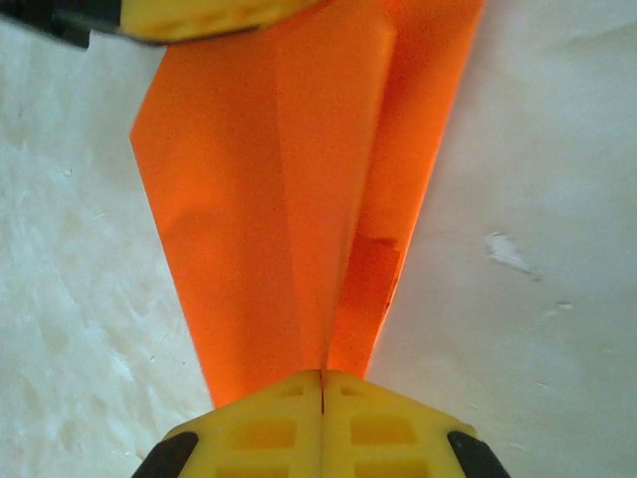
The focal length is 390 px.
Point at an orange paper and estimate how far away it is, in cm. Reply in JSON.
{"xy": [286, 139], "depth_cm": 11.4}
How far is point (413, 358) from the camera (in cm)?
9.5
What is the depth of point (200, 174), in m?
0.130
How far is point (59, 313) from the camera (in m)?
0.177
